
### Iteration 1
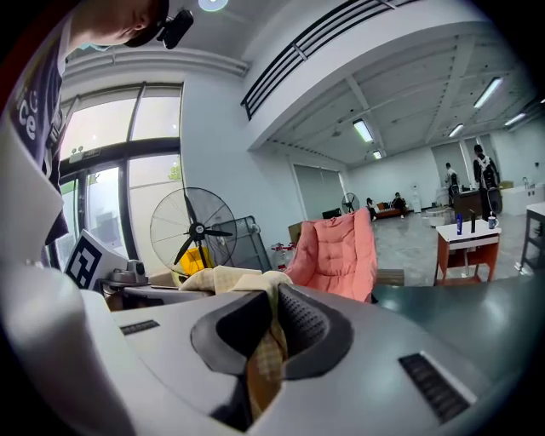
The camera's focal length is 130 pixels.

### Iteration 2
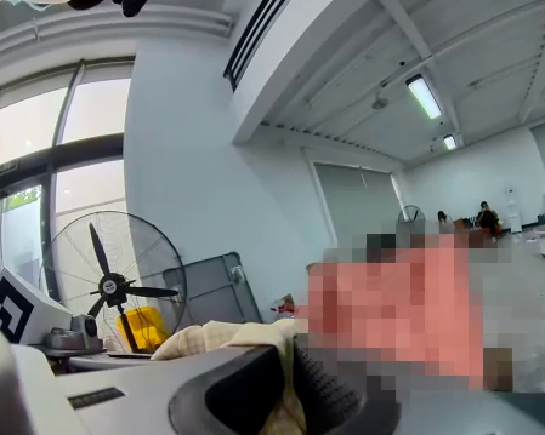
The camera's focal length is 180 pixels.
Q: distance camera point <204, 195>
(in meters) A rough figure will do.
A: 1.9
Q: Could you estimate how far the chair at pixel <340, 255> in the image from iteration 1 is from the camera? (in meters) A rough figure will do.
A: 1.0
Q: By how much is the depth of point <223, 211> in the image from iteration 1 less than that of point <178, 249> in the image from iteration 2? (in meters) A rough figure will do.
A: 0.3
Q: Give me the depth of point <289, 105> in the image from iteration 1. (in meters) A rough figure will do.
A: 1.4
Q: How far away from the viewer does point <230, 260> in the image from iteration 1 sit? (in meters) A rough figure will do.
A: 1.7
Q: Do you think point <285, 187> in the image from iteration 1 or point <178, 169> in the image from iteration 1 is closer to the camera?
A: point <178, 169> in the image from iteration 1
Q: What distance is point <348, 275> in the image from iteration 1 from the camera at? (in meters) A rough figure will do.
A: 0.9
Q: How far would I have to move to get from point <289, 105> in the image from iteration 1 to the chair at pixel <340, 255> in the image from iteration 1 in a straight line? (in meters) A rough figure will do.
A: 2.0
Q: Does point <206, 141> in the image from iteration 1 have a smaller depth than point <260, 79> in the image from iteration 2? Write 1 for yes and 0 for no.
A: 0
